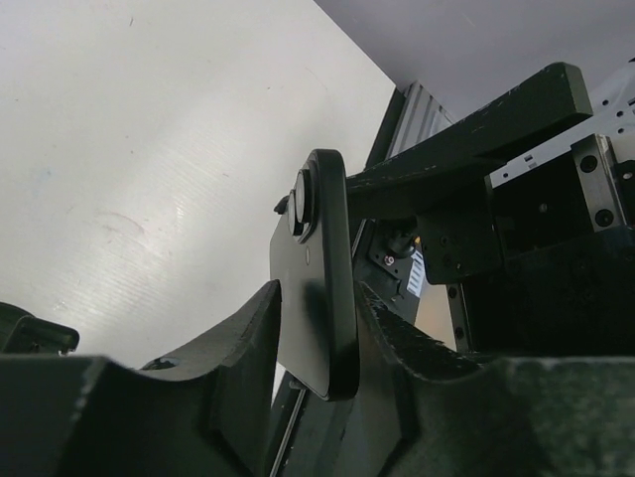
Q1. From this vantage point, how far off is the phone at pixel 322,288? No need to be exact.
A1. That's 11 centimetres.

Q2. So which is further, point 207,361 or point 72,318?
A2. I think point 72,318.

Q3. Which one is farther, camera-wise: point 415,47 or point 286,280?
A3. I'd go with point 415,47.

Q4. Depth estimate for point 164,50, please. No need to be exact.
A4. The camera is 44 centimetres from point 164,50.

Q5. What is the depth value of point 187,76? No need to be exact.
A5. About 45 centimetres from the camera.

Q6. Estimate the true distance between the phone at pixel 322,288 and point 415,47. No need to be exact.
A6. They're about 70 centimetres apart.

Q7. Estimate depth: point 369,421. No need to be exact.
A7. Roughly 10 centimetres from the viewpoint.

